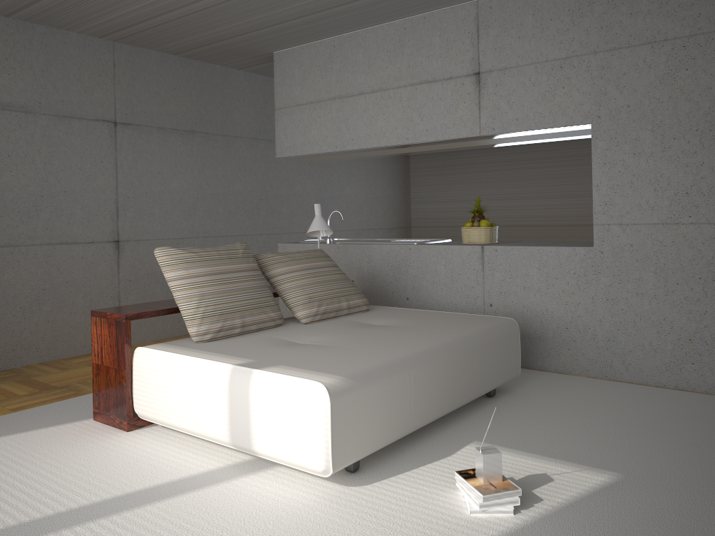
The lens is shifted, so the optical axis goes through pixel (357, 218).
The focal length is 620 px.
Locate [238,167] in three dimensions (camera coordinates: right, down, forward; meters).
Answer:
(-1.47, -0.64, 7.62)

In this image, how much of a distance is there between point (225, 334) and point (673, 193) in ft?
10.7

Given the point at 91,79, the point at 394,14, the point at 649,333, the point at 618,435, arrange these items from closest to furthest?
1. the point at 618,435
2. the point at 649,333
3. the point at 394,14
4. the point at 91,79

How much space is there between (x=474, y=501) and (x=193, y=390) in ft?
5.31

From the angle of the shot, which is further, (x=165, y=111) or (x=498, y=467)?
(x=165, y=111)

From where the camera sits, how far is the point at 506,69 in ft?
17.0

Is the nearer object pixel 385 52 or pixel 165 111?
pixel 385 52

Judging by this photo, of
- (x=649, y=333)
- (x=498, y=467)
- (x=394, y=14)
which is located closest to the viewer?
(x=498, y=467)

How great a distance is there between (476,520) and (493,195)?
7.49 meters

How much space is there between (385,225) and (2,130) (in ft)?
19.4

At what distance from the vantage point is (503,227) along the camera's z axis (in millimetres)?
9618

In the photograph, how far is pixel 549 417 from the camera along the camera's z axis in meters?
3.86

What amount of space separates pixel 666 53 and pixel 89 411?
476 centimetres

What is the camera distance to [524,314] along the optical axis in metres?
5.12

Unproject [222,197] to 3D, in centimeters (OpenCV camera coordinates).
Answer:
(-162, -25, 741)

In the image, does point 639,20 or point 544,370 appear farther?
point 544,370

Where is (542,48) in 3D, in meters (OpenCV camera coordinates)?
(1.50, -1.38, 4.99)

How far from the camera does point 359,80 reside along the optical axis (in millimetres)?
6145

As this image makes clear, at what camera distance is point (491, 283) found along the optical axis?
5.30 meters

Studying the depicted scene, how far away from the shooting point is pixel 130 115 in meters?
6.47

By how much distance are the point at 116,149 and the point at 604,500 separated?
5433 millimetres

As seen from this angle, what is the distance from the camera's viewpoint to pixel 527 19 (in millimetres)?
5066

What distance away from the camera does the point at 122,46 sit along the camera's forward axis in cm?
641
